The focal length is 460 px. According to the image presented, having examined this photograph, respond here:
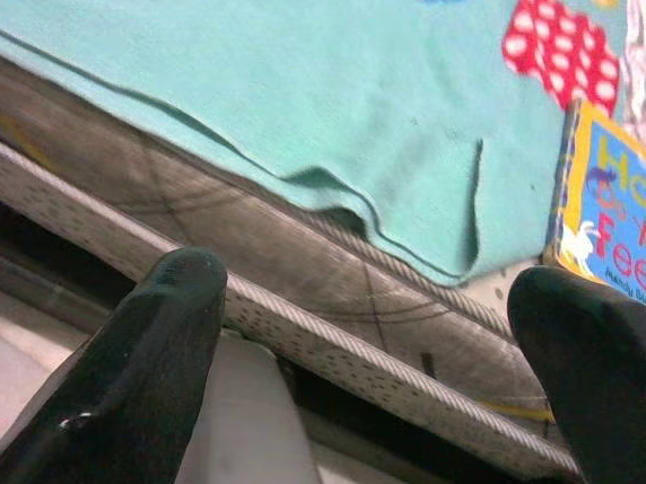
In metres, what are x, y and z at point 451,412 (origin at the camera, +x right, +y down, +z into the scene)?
(0.093, 0.124, 0.320)

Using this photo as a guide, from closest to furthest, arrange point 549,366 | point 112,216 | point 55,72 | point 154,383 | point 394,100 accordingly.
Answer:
point 154,383 < point 549,366 < point 55,72 < point 112,216 < point 394,100

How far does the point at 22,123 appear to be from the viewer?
25.8 centimetres

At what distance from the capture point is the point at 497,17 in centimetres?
42.2

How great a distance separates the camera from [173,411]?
0.071 metres

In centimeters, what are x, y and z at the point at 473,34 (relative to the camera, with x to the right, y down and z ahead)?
(13.3, -18.3, 39.6)

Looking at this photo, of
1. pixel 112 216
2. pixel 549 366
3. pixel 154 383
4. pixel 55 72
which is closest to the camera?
pixel 154 383

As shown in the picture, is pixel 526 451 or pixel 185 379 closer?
pixel 185 379

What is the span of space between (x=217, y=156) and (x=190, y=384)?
197 mm

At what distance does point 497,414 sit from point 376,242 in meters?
0.162

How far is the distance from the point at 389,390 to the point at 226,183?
187mm

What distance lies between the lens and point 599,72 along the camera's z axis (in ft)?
1.498

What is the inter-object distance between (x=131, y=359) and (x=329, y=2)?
34.1 centimetres

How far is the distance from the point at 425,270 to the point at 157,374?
0.232 m

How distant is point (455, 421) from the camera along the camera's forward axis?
0.327 m

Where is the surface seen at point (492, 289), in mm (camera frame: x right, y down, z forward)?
(115, 32, 301)

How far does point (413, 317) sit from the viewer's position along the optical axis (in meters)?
0.288

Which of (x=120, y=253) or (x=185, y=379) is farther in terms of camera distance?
(x=120, y=253)

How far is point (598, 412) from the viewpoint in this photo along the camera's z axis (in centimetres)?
7.0

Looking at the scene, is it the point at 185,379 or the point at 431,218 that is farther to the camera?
the point at 431,218

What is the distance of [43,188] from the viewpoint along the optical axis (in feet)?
0.923

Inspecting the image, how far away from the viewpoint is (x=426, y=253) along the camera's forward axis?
0.925 feet

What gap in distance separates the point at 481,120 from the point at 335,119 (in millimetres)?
132
